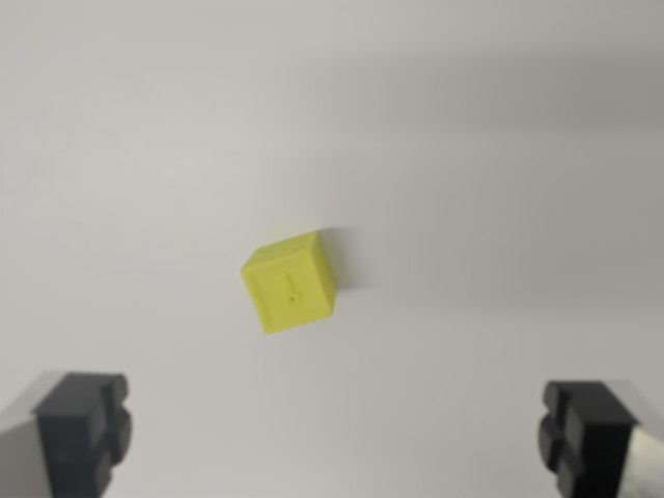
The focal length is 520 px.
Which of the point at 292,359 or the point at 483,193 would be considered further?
the point at 292,359

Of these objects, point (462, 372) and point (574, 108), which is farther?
point (462, 372)

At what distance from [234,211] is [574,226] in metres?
0.266

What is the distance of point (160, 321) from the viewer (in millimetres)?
446

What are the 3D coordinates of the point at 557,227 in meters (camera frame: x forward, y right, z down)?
(0.412, 0.169, -0.018)

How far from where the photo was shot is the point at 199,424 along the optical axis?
0.472m

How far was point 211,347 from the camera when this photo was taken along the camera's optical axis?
451 mm

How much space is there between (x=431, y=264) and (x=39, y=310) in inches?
13.01

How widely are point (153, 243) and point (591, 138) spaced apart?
349 mm

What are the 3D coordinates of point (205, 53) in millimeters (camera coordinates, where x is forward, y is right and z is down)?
(387, -99, -145)

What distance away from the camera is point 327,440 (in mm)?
471

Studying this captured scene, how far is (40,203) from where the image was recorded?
423 millimetres

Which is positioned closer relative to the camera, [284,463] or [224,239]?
[224,239]

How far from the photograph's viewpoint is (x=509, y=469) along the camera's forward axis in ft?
1.548

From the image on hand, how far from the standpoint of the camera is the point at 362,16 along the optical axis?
0.376 m

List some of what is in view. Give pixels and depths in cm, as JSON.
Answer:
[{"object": "cube", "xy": [291, 289], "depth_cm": 38.4}, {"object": "plain white desk", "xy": [498, 156], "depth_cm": 39.9}]

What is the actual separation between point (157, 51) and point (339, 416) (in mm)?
331

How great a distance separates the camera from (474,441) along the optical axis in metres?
0.466
